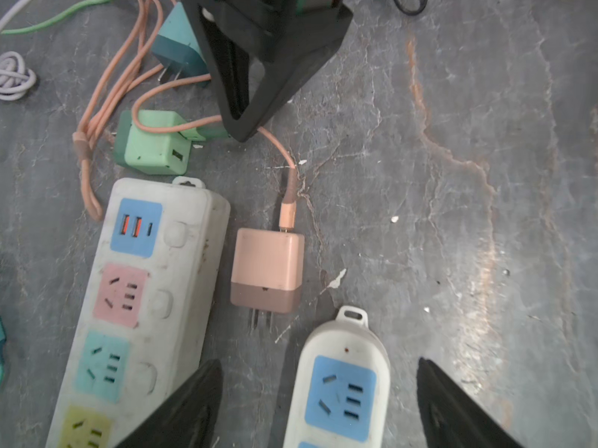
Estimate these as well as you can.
Q: How far away does point (558, 122) sit from the point where this was shot?
A) 2.9 centimeters
B) 8.6 centimeters
C) 14.9 centimeters
D) 5.0 centimeters
A: C
Q: Which one is closer to the lens, point (157, 158) or point (307, 394), in this image?
A) point (157, 158)
B) point (307, 394)
A: B
Q: How far into the scene is point (503, 180), counting from the camera?
A) 10.0 centimeters
B) 15.2 centimeters
C) 23.2 centimeters
D) 35.2 centimeters
A: B
Q: Could you estimate how far point (471, 292) is from the camera?
A) 14.7 centimeters
B) 22.6 centimeters
A: A
Q: Which of point (584, 109) and point (51, 141) is at the greater distance from the camera?
A) point (584, 109)
B) point (51, 141)
A: B
Q: How far is it from point (558, 122) over to point (471, 292)?
A) 11.8 centimeters
B) 19.7 centimeters
A: A
